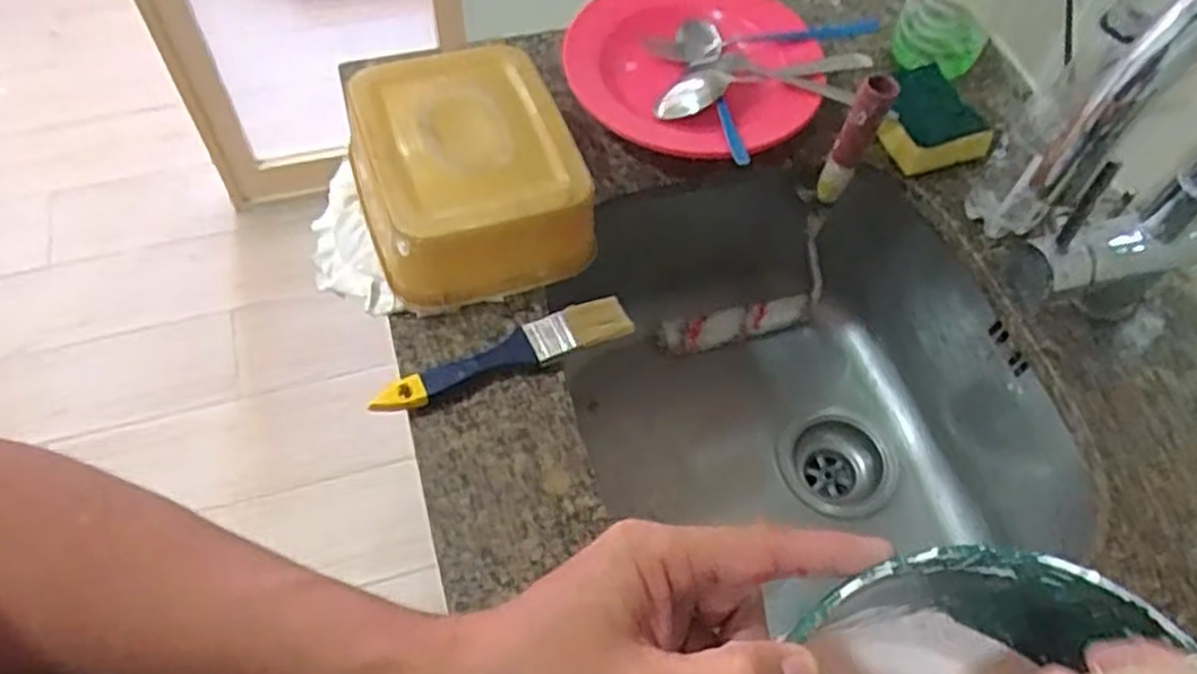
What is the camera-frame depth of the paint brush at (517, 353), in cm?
58.0
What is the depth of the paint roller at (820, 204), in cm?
73.7
